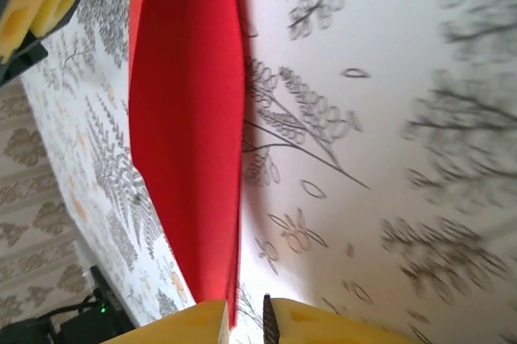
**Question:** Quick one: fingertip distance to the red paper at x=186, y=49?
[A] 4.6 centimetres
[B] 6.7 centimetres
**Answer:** B

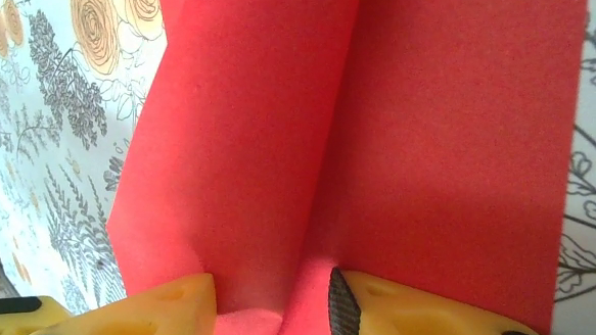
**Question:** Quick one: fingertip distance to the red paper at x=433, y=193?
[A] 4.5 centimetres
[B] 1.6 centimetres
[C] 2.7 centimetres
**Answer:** A

